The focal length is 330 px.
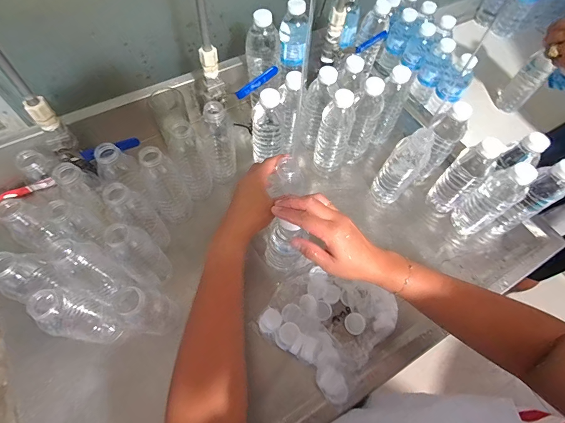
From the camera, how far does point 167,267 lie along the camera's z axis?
541 millimetres

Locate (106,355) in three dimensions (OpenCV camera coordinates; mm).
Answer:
(-256, 211, 477)

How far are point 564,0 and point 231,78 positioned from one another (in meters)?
0.982

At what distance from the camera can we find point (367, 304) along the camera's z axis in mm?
521

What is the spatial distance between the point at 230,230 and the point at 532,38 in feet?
3.670

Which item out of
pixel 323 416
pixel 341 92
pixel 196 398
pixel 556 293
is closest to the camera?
pixel 196 398

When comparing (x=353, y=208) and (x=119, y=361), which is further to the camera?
(x=353, y=208)

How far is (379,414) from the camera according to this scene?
34.9cm

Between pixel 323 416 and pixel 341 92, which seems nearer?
pixel 323 416

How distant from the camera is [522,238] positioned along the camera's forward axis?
0.607 meters

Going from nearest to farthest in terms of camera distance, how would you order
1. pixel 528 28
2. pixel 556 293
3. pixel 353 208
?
pixel 353 208
pixel 528 28
pixel 556 293

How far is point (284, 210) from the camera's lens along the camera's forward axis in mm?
401

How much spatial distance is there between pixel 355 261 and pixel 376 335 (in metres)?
0.187

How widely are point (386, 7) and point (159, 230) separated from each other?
61.7 cm

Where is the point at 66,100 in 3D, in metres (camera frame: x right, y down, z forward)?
(-0.404, -0.207, 0.611)

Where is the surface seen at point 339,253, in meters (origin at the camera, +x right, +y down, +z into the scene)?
(0.068, 0.050, 0.387)

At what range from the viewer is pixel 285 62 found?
2.067 ft

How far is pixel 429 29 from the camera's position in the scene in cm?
68.5

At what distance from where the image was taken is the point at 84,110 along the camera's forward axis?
1.861 ft

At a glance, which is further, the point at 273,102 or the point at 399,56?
the point at 399,56

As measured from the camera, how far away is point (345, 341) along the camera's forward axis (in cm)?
50.4

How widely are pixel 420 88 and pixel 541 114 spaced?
450 mm

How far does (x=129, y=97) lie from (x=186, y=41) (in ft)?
0.567
